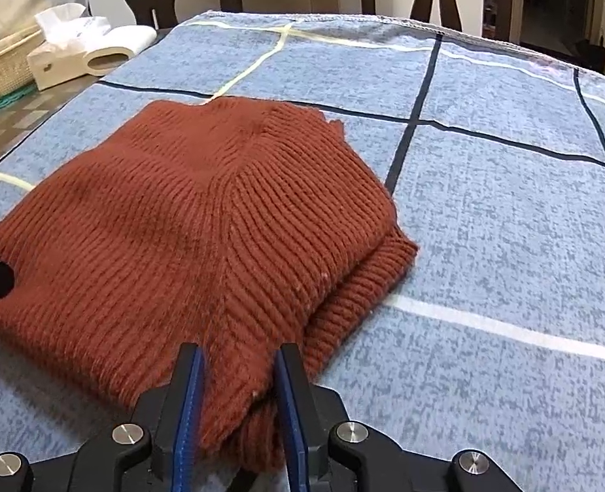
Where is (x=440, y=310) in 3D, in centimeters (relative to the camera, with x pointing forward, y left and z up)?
(16.6, -6.0, -2.7)

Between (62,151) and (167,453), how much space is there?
0.300m

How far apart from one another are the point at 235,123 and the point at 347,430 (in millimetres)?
197

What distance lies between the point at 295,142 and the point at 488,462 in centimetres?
17.0

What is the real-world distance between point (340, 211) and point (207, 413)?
9.7 cm

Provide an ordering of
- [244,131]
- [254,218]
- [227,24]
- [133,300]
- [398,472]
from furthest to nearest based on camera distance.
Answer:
1. [227,24]
2. [244,131]
3. [254,218]
4. [133,300]
5. [398,472]

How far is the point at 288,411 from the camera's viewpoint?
8.8cm

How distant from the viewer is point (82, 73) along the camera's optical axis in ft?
1.516

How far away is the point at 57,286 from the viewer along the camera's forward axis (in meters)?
0.140

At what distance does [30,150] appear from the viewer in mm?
291

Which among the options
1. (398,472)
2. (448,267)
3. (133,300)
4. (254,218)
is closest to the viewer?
(398,472)

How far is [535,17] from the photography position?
2.950m

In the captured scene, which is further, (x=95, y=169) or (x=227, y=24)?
(x=227, y=24)

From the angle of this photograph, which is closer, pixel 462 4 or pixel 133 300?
pixel 133 300

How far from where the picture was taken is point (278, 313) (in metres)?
0.131

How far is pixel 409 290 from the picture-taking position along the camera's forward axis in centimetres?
17.4

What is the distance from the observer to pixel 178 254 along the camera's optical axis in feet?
0.495

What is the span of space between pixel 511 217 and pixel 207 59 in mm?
344

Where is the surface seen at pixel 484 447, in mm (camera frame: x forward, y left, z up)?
(122, -68, -70)

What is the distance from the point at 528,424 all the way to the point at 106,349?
15.7cm

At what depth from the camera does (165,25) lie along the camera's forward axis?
0.735 metres

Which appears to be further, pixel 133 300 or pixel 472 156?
pixel 472 156

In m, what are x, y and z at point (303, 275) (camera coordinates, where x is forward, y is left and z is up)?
(0.139, 0.000, -0.010)
